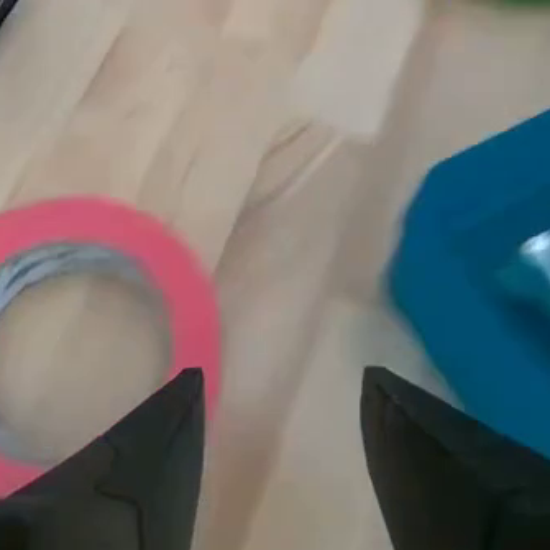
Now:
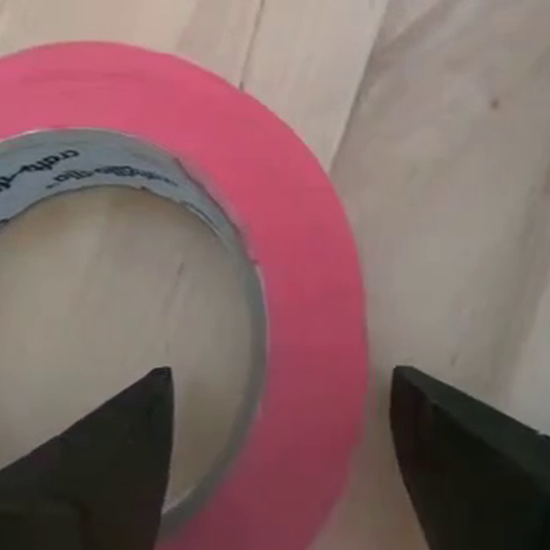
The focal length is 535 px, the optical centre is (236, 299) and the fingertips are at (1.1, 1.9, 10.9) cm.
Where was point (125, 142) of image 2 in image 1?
[106, 249]
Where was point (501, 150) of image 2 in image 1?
[302, 268]
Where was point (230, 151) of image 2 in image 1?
[161, 259]
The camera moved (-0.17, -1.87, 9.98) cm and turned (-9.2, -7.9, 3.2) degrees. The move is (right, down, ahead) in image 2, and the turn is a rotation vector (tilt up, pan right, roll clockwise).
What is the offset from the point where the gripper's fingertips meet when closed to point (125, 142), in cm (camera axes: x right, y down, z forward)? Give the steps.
In image 1: (106, 249)
Lens distortion: small
Corrected for the turn = (106, 249) rotated by (9.2, 7.9, -3.2) degrees = (175, 168)
Shift in x = 175 - 125 = 50 px
Pixels from centre = 175 - 236 = -61 px
Depth = (focal length * move right - pixels from centre * move ahead) / shift = (535 * (-0.17) - (-61) * 9.98) / 50 = (-90.95 - (-608.78)) / 50 = 517.83 / 50 = 10.4 cm
Right of the camera = (x - centre x) * depth / focal length = (125 - 236) * 10.4 / 535 = -2.2 cm
Down from the camera = (y - centre y) * depth / focal length = (142 - 299) * 10.4 / 535 = -3.1 cm
Offset = (right, down, depth) - fingertips = (-2.2, -3.1, 10.4) - (1.1, 1.9, 10.9) = (-3.3, -5.0, -0.5) cm
Is that point where the fingertips would close? no
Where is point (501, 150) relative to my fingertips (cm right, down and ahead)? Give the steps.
In image 1: (302, 268)
Lens distortion: small
Corrected for the turn = (302, 268) rotated by (9.2, 7.9, -3.2) degrees = (377, 172)
Shift in x = 377 - 501 = -124 px
Pixels from centre = 377 - 236 = 141 px
Depth = (focal length * move right - pixels from centre * move ahead) / shift = (535 * (-0.17) - 141 * 9.98) / (-124) = (-90.95 - 1407.18) / (-124) = -1498.13 / (-124) = 12.1 cm
Right of the camera = (x - centre x) * depth / focal length = (501 - 236) * 12.1 / 535 = 6.0 cm
Down from the camera = (y - centre y) * depth / focal length = (150 - 299) * 12.1 / 535 = -3.4 cm
Offset = (right, down, depth) - fingertips = (6.0, -3.4, 12.1) - (1.1, 1.9, 10.9) = (4.9, -5.3, 1.2) cm
Is that point where the fingertips would close? no
